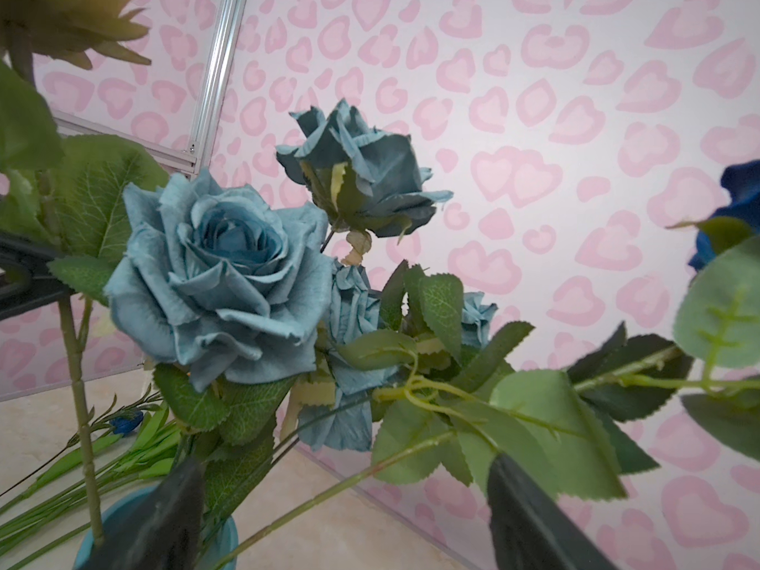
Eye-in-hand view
(1) If I drag the bright blue rose seen at column 215, row 288 straight toward the rose stem seen at column 16, row 29, which way does it move in the image, left or right?
Solution: Left
(2) Would nudging the bright blue rose seen at column 215, row 288 rightward in the camera's view give it more room from the rose stem seen at column 16, row 29?
Solution: Yes
